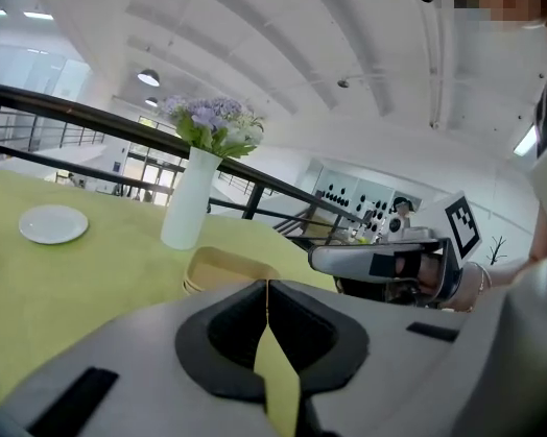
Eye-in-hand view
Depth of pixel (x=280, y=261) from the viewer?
around 52.7 cm

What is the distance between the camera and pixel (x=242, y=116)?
around 28.3 cm

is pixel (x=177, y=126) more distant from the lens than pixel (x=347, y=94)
no

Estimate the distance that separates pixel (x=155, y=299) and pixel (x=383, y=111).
around 449.6 cm

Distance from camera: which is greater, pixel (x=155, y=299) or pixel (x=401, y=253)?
pixel (x=155, y=299)

